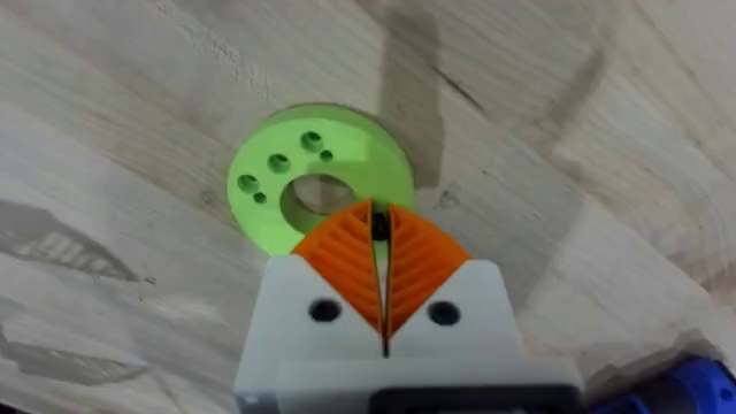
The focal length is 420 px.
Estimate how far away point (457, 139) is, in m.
0.195
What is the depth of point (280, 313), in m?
0.137
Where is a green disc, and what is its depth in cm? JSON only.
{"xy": [315, 138], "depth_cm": 18.8}
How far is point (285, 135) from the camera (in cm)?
18.0
